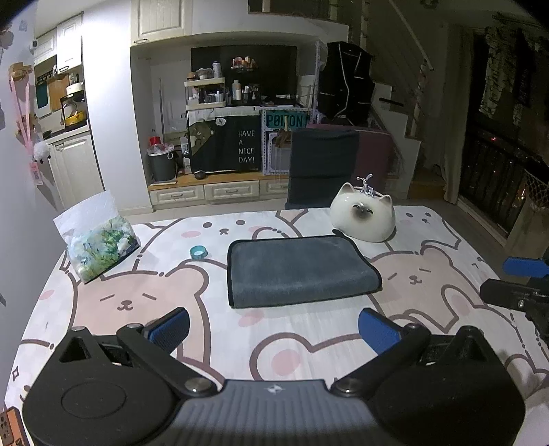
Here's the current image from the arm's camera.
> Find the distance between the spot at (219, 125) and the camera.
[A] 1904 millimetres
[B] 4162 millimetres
[A]
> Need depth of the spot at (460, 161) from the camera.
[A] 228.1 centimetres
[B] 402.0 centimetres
[A]
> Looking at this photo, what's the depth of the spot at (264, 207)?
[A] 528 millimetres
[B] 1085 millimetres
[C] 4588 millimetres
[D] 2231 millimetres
[D]
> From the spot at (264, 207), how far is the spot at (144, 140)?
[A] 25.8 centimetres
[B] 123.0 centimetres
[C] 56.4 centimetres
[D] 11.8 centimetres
[B]
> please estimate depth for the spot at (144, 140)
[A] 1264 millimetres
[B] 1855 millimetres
[B]
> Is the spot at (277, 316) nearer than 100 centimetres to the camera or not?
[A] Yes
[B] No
[A]
